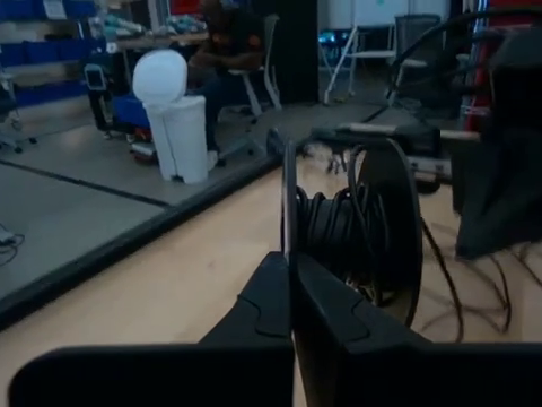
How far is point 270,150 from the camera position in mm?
631

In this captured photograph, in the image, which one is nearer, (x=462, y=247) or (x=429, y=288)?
(x=462, y=247)

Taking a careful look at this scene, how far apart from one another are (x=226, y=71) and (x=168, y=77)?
608mm

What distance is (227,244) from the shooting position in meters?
0.39

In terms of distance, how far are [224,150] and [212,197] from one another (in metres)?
2.74

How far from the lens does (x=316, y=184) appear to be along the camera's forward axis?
1.717 feet

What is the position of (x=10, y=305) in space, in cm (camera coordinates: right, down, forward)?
(-21.4, 8.4, 29.2)

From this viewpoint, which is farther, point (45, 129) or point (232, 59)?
point (45, 129)

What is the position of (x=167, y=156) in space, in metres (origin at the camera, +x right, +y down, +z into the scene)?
(-0.786, -0.355, 2.755)

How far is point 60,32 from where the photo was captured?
477.2 centimetres

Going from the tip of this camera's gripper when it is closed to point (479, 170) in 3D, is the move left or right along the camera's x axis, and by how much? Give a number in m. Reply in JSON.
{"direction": "right", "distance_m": 0.124}

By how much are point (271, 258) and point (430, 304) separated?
0.24 meters

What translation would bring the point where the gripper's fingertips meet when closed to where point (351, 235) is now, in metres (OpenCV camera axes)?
(0.024, -0.008, 0.032)

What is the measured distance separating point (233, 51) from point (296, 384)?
113.89 inches

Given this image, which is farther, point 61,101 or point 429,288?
point 61,101

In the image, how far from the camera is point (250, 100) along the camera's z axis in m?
3.14

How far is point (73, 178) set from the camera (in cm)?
294.2

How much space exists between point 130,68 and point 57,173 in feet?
3.88

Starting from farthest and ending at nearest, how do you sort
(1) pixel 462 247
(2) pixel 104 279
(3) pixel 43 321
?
(2) pixel 104 279 > (3) pixel 43 321 > (1) pixel 462 247

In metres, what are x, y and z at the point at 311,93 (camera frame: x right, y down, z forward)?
(0.499, -1.383, 4.616)

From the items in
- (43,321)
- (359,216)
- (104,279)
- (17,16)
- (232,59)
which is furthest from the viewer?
(17,16)

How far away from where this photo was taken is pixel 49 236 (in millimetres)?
2047

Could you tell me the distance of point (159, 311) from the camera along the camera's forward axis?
299mm

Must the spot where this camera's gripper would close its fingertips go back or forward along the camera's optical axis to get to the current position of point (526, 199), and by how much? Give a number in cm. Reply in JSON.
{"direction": "forward", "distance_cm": 9.9}

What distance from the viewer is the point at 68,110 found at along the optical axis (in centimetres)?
495.6

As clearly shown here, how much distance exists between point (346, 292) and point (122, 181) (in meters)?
3.01

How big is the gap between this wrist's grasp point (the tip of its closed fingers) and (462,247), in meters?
0.14
